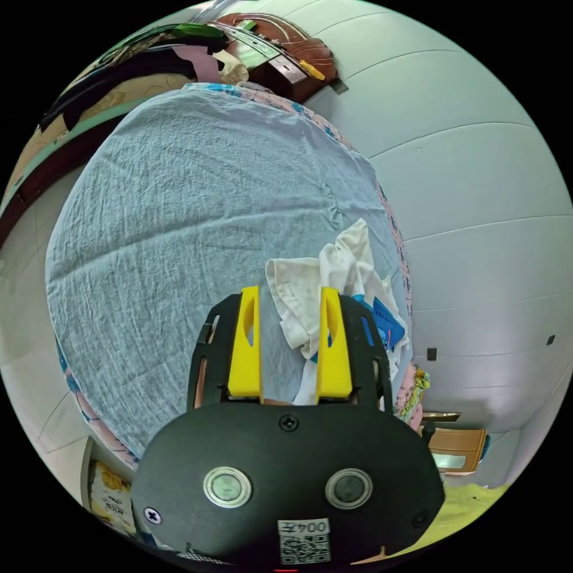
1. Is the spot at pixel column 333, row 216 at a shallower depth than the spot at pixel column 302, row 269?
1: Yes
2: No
2
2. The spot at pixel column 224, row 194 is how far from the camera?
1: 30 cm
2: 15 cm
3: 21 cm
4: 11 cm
3
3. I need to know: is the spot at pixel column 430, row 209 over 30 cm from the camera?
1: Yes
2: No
1
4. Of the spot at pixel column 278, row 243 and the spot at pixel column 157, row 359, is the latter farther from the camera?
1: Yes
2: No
2
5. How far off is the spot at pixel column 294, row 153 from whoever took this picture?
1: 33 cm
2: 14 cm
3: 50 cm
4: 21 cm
1
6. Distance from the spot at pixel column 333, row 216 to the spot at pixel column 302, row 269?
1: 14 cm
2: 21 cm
2
